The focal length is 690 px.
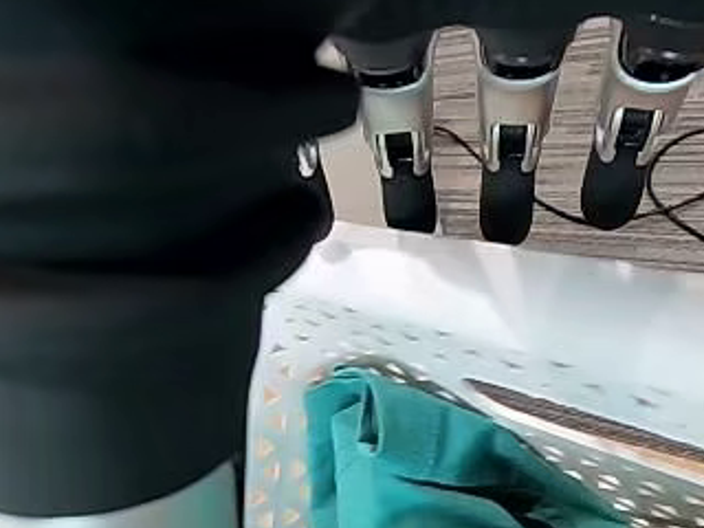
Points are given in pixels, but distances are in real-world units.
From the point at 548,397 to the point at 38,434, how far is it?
12.8cm

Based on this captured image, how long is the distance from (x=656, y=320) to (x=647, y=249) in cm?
71.3

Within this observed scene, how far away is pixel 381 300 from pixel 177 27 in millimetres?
132

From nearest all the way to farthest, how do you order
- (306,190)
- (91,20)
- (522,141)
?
(91,20) → (306,190) → (522,141)

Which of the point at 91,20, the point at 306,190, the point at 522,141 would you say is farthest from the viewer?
the point at 522,141

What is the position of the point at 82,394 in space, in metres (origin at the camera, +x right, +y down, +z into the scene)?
(-0.022, 0.011, 0.059)

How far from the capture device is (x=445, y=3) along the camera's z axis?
3.11 inches

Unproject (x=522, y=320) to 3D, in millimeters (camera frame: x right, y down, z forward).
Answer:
(35, 11, 142)

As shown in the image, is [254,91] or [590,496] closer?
[254,91]

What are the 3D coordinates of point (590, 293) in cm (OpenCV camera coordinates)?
(4.5, 0.5, 12.7)

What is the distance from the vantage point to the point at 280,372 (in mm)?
261

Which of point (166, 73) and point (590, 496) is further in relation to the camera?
point (590, 496)

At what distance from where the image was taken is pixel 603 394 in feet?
0.471

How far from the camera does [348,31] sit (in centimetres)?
8.3

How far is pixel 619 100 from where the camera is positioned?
0.426 ft

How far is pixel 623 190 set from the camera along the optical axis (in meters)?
0.150

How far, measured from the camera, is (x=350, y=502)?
0.205m

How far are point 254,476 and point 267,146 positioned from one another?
0.712 feet

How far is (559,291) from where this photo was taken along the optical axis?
13.2cm

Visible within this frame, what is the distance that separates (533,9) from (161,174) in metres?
0.048

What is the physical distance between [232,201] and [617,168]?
107 millimetres

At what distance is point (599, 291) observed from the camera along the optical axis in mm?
126

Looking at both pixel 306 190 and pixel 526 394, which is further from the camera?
pixel 526 394
